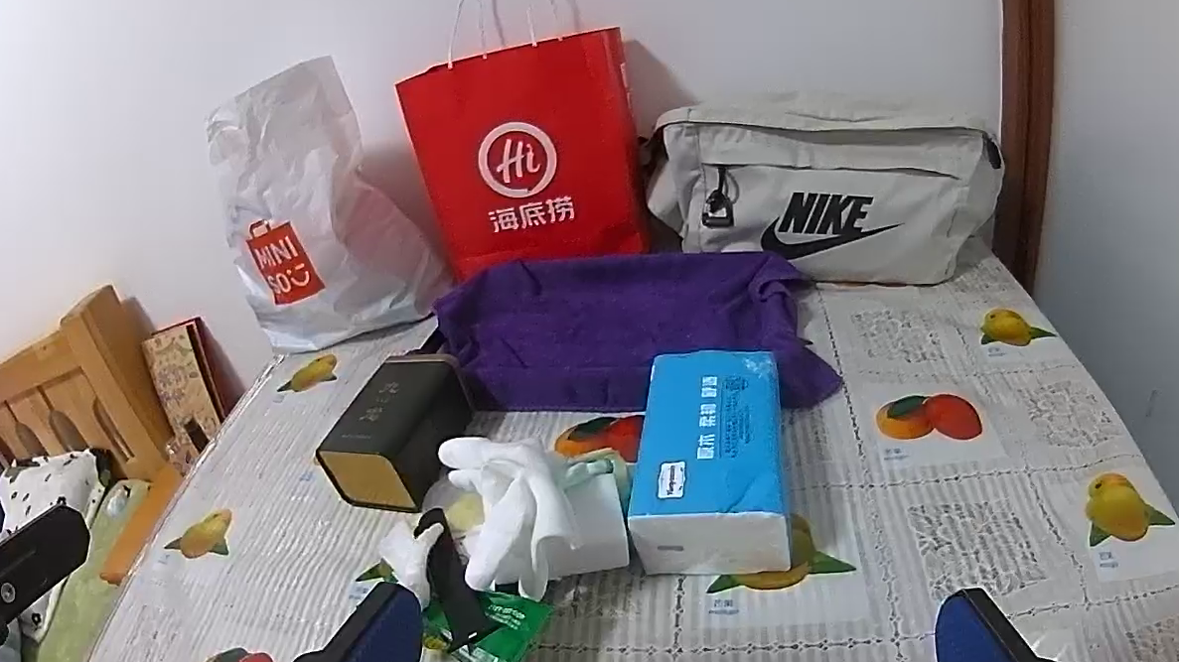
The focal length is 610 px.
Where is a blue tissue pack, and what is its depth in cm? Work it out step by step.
Pixel: (708, 508)
Edges: (635, 467), (780, 458)
Apparent size = √((780 − 635)² + (467 − 458)²) = 145 px
Actual size ≈ 8.5 cm
Depth = focal length × actual size / apparent size = 610 × 8.5 / 145 = 35.8 cm
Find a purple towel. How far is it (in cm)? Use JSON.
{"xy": [537, 333], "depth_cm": 59.6}
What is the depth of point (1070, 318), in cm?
67.1
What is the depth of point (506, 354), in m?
0.571
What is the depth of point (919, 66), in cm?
63.1
